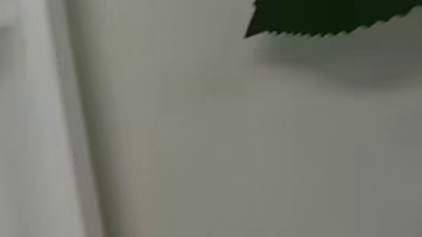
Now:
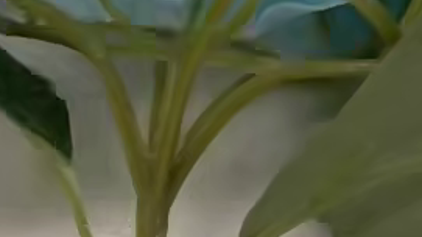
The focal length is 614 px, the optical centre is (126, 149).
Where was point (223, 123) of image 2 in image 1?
out of view
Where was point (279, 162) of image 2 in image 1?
out of view
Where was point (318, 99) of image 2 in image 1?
out of view
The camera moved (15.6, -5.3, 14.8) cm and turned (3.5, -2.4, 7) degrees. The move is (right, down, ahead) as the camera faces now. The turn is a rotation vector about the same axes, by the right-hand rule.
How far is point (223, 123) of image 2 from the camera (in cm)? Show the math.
Same point in image 1: out of view, so can't triangulate
Estimated depth ≈ 11.7 cm
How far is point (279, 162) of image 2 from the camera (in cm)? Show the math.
Same point in image 1: out of view, so can't triangulate
Estimated depth ≈ 11.9 cm
